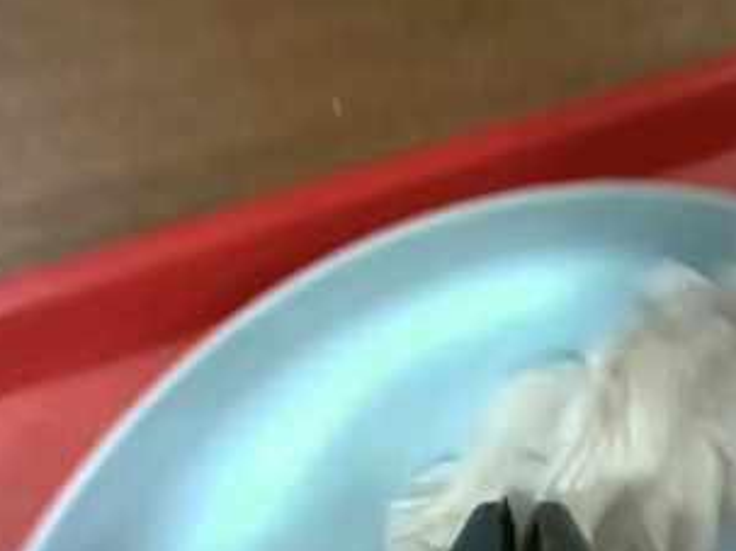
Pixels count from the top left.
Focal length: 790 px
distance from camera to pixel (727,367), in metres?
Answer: 0.124 metres.
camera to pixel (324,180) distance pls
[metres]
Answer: 0.117 metres.
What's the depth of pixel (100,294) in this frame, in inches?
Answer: 4.6 inches.
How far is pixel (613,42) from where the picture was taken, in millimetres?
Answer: 135 millimetres.
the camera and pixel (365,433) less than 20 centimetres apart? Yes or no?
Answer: Yes.
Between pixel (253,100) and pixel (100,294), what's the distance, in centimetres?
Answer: 3.9 centimetres.
